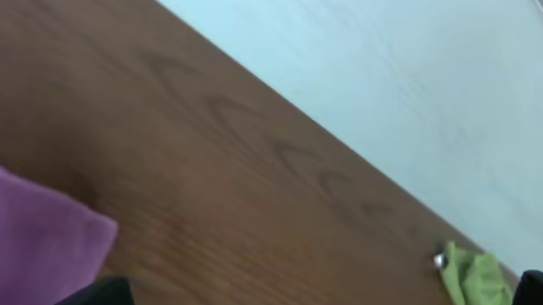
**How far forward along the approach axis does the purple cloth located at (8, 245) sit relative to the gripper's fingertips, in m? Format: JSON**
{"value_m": 0.110}

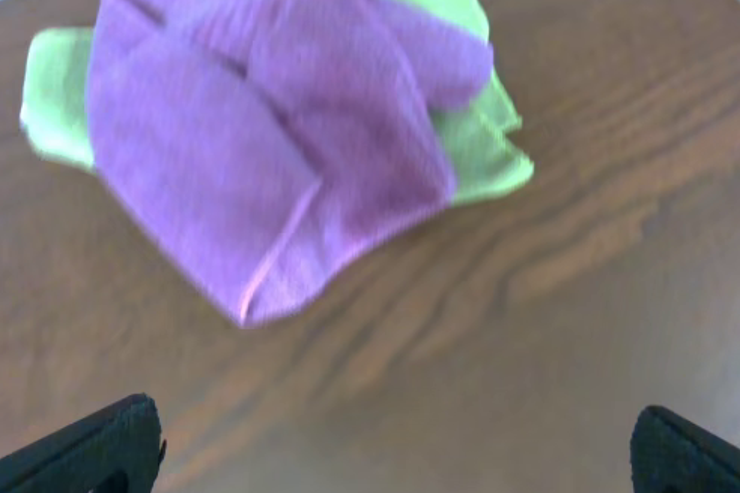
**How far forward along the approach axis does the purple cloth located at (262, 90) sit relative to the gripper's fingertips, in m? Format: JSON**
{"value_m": 0.208}

